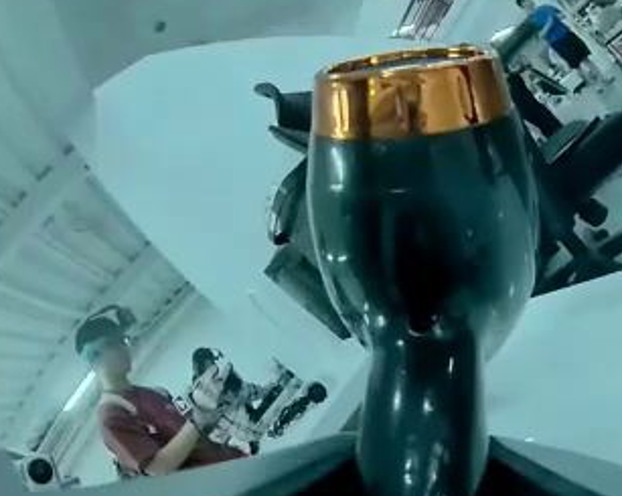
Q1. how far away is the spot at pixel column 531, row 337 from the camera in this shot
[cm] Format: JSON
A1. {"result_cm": 18.5}

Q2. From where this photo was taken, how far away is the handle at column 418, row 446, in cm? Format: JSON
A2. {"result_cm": 5.2}

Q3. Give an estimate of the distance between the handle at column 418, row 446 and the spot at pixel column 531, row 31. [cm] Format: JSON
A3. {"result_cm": 59.5}

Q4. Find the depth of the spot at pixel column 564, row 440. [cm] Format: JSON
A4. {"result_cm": 10.4}

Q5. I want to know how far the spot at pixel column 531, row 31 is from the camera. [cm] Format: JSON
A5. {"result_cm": 36.2}

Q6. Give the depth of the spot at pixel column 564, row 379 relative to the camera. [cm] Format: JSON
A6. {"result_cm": 13.0}

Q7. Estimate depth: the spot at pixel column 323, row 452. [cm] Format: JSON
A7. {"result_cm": 6.1}

